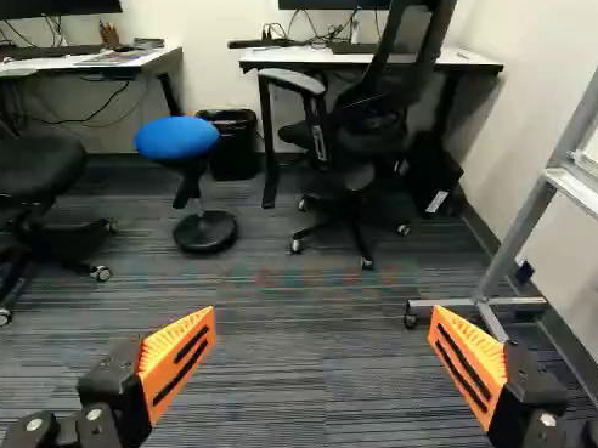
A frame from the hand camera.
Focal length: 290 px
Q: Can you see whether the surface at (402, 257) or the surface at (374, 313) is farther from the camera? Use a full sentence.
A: Between the surface at (402, 257) and the surface at (374, 313), the one lying at greater depth is the surface at (402, 257).
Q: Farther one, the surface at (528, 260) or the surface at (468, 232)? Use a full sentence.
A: Out of the surface at (528, 260) and the surface at (468, 232), the one further from the camera is the surface at (468, 232).
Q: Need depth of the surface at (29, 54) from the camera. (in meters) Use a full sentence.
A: The distance between the lens and the surface at (29, 54) is 1.64 m.
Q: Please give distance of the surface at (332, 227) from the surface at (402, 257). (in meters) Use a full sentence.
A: Taking depth into account, the surface at (332, 227) and the surface at (402, 257) are 0.42 m apart.
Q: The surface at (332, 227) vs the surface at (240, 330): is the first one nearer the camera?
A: No
